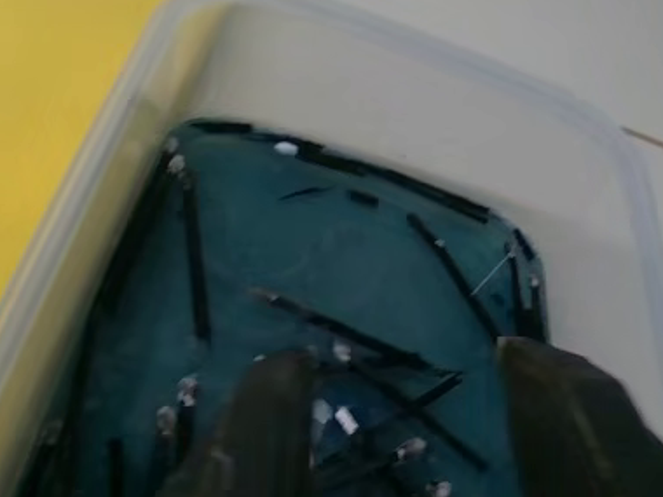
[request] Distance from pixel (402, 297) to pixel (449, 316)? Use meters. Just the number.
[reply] 0.016
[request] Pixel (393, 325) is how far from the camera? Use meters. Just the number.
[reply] 0.194
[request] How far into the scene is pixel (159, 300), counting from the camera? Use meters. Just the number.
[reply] 0.173
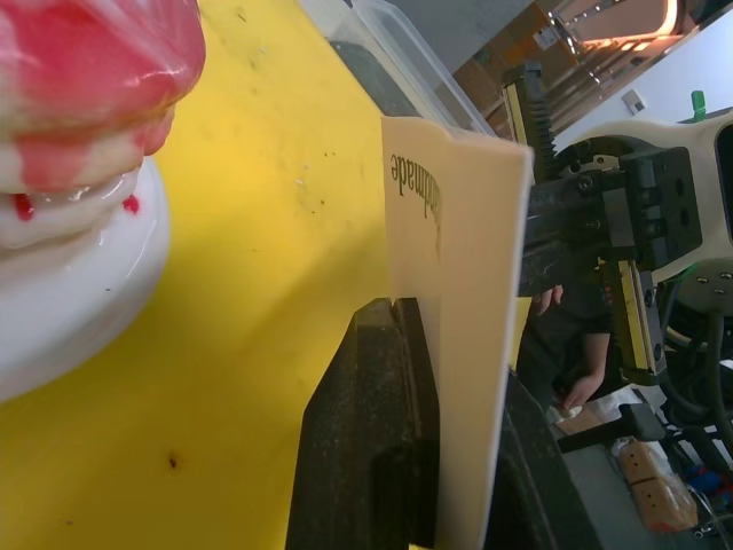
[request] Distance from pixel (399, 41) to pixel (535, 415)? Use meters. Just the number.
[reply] 0.463
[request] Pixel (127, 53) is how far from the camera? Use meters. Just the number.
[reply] 0.077
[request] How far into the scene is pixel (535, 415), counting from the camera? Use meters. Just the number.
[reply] 0.063
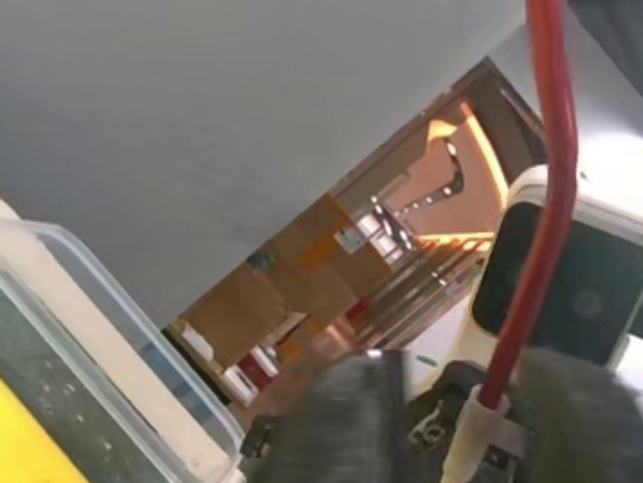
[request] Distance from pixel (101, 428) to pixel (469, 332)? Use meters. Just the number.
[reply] 0.283
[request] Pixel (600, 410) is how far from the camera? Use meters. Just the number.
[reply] 0.071
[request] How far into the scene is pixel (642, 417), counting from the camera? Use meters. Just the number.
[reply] 0.071
